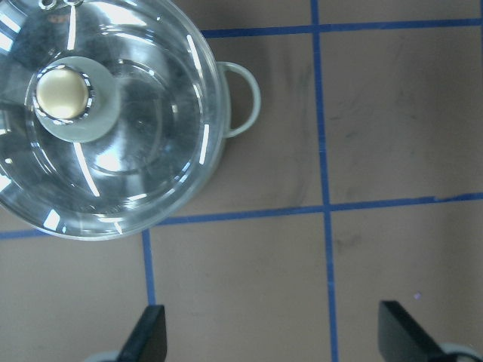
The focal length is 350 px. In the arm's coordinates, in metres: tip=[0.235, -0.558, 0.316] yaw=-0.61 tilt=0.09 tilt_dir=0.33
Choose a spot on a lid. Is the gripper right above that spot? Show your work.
Lid: pixel (113, 102)
Where the gripper would land: (240, 219)
Gap right in the picture ~ -0.122 m
Gap up in the picture ~ 0.132 m
Picture right, in the arm's axes = (cos(yaw), sin(yaw)) = (cos(-0.61), sin(-0.61)) = (0.820, -0.573)
Picture up, in the arm's axes = (-sin(yaw), cos(yaw)) = (0.573, 0.820)
Move = gap right * picture right + gap up * picture up = -0.122 * (0.820, -0.573) + 0.132 * (0.573, 0.820) = (-0.024, 0.178) m
Goal = tip + move = (0.235, -0.558) + (-0.024, 0.178) = (0.211, -0.380) m
Distance to move = sqrt((-0.024)**2 + 0.178**2) = 0.180 m
Lined up (within 0.02 m)? 0.180 >= 0.02, so no
